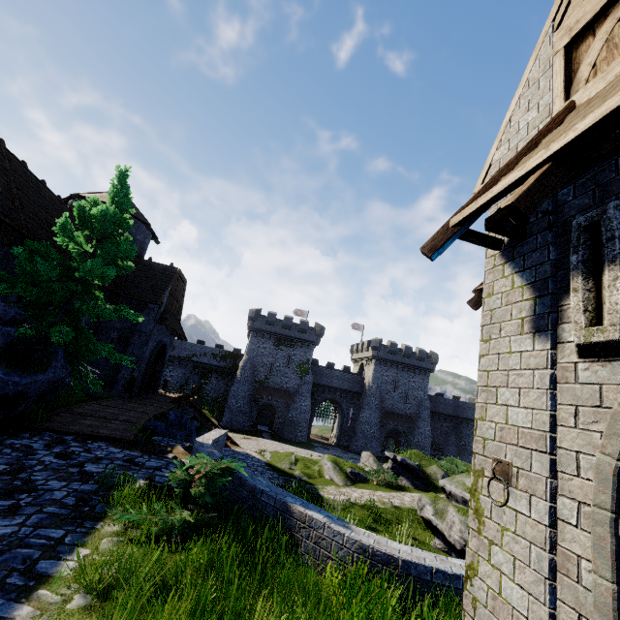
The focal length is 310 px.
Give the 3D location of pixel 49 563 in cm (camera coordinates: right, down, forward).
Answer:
(-319, 310, 380)

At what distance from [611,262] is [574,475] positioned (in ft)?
5.73

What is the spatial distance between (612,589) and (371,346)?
159ft

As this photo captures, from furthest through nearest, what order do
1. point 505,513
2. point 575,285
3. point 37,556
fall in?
1. point 37,556
2. point 505,513
3. point 575,285

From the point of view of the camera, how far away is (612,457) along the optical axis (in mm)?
2062

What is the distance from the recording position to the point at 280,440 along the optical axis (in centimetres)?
4122

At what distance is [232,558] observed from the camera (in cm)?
464

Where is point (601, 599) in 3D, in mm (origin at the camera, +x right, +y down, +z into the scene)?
(1825, 1813, 1943)

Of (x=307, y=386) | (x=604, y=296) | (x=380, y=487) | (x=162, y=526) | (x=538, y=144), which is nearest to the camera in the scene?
(x=604, y=296)

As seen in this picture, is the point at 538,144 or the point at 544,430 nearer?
the point at 544,430

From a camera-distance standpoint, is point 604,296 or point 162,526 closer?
point 604,296

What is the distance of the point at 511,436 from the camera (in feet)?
10.2

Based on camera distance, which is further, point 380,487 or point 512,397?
point 380,487

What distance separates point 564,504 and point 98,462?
8835 mm

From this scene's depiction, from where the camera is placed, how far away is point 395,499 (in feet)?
50.8

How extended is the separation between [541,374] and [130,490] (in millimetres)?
6430

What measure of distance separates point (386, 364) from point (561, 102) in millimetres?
48128

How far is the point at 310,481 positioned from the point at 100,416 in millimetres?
10538

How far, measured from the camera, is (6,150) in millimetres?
11812

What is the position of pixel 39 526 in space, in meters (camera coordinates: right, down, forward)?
(-3.89, 3.11, 4.46)

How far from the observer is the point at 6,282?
9750mm

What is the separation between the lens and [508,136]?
429cm

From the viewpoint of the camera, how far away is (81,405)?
13.3 m
